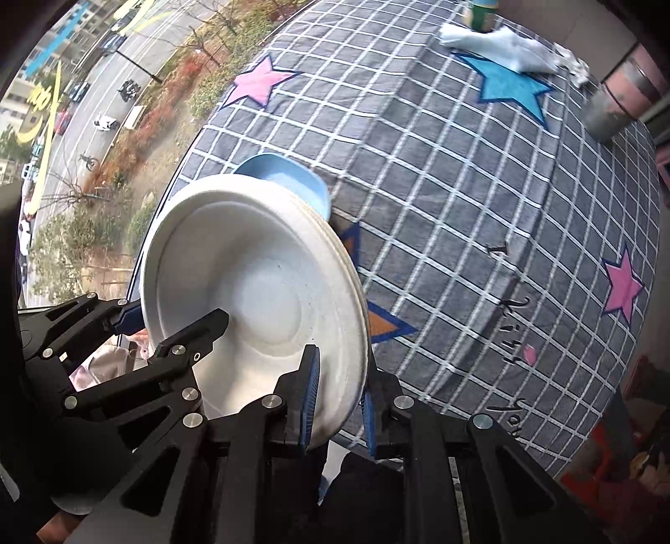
Q1. Camera distance of the surface at (425, 79)?
[a] 0.128 m
[b] 0.245 m
A1. [b] 0.245 m

Q2. Estimate how far from the lens the surface at (344, 88) is.
[a] 0.147 m
[b] 0.266 m
[c] 0.482 m
A2. [b] 0.266 m

Q3. From the camera, how far is the surface at (173, 448)?
[a] 0.179 m
[b] 0.027 m
[c] 0.095 m
[d] 0.050 m
A3. [d] 0.050 m

Q4. What's the camera depth reading for the surface at (219, 85)?
[a] 1.855 m
[b] 3.819 m
[c] 0.901 m
A4. [c] 0.901 m

Q5. which of the surface at (467, 113) and the surface at (152, 373) does the camera see from farther away
[a] the surface at (152, 373)
[b] the surface at (467, 113)
A5. [b] the surface at (467, 113)

Q6. How much is the distance from the surface at (173, 448) to the surface at (219, 85)?
[a] 4.942 m
[b] 1.455 m
[c] 0.789 m
[d] 2.682 m
A6. [b] 1.455 m

Q7. What depth does the camera see the surface at (299, 403) at?
[a] 0.079 m
[b] 0.012 m
[c] 0.022 m
[d] 0.042 m
A7. [a] 0.079 m

